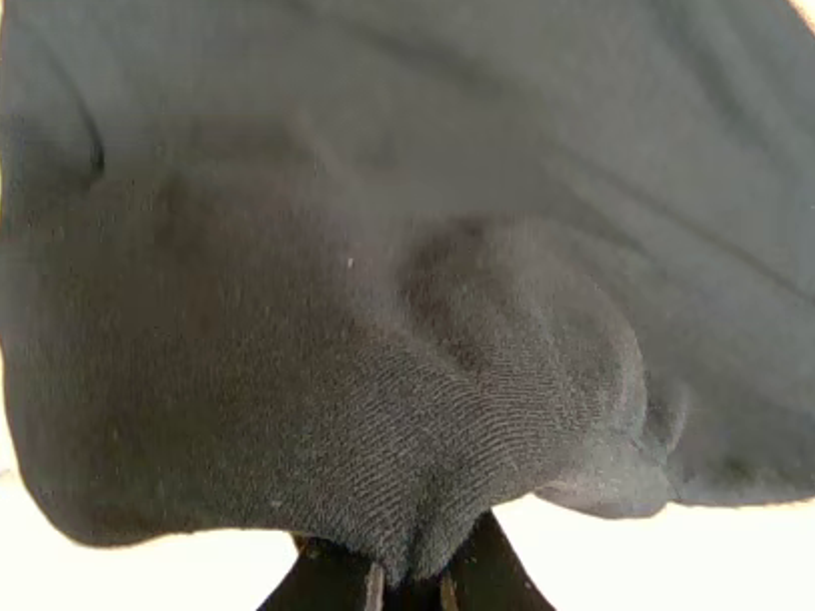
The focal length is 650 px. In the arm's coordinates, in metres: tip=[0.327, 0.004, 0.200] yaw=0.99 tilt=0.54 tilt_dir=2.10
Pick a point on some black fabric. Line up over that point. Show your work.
Black fabric: at (363, 147)
Where the gripper would land: (293, 335)
Error right in the picture ≈ 0.030 m
Error up in the picture ≈ 0.084 m
Picture right, in the arm's axes = (cos(yaw), sin(yaw)) = (cos(0.99), sin(0.99)) = (0.549, 0.836)
Picture up, in the arm's axes = (-sin(yaw), cos(yaw)) = (-0.836, 0.549)
Move = error right * picture right + error up * picture up = 0.030 * (0.549, 0.836) + 0.084 * (-0.836, 0.549) = (-0.054, 0.071) m
Target = tip + move = (0.327, 0.004) + (-0.054, 0.071) = (0.273, 0.075) m
Length of the move = sqrt((-0.054)^2 + 0.071^2) = 0.089 m
Already lined up (within 0.02 m)? 0.089 >= 0.02, so no
